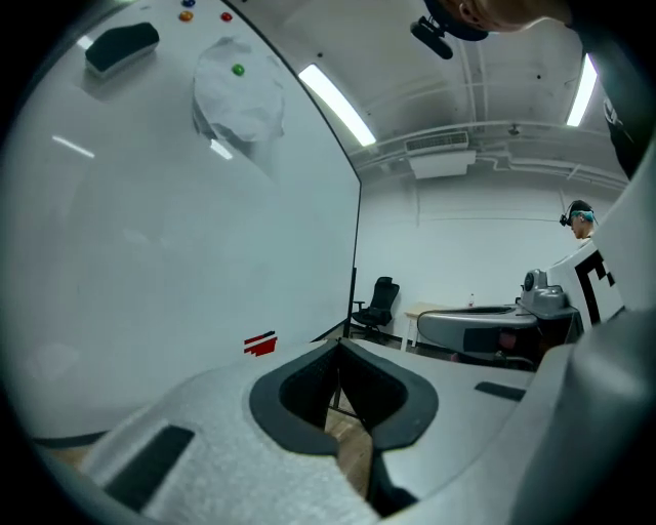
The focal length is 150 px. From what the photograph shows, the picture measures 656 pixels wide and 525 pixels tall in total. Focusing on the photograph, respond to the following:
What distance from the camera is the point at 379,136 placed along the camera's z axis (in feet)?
6.820

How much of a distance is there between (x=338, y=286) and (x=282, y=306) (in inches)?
15.28

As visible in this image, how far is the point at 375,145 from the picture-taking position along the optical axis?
1943mm

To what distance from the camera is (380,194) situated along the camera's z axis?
2733 millimetres

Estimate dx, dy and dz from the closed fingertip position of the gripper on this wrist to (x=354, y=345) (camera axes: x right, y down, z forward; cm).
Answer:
(0.6, 0.1, -1.6)

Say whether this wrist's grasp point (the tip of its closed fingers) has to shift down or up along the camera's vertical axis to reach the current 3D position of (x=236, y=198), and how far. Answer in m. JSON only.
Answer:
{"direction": "up", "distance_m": 0.180}

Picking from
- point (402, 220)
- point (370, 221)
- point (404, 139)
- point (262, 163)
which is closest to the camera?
point (262, 163)

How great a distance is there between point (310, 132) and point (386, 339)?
2.745 metres

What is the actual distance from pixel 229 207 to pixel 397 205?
2.787m

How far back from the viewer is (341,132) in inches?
77.48

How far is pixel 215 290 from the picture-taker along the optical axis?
24.3 centimetres

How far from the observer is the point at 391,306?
7.346 feet

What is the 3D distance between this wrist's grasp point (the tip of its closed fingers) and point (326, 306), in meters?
0.562

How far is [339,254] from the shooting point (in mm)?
740

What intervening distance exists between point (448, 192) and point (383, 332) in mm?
2560

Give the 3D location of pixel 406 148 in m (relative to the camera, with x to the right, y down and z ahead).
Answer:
(1.032, -1.602, 1.759)

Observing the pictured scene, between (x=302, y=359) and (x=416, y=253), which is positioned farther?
(x=416, y=253)

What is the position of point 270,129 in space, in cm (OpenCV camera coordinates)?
(-13.0, -27.6, 25.0)

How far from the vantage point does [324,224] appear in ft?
1.934

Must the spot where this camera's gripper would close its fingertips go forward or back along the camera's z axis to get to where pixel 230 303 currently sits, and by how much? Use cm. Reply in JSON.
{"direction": "forward", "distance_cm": 16.0}

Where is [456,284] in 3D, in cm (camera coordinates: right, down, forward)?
(178.8, 32.1, 187.6)

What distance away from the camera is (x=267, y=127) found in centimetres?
24.7

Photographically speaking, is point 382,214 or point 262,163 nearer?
point 262,163

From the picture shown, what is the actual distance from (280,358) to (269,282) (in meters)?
0.314

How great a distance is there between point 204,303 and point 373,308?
2.397m

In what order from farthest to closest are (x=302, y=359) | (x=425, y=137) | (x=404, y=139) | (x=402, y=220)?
(x=402, y=220) → (x=404, y=139) → (x=425, y=137) → (x=302, y=359)

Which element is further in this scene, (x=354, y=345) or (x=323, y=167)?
(x=323, y=167)
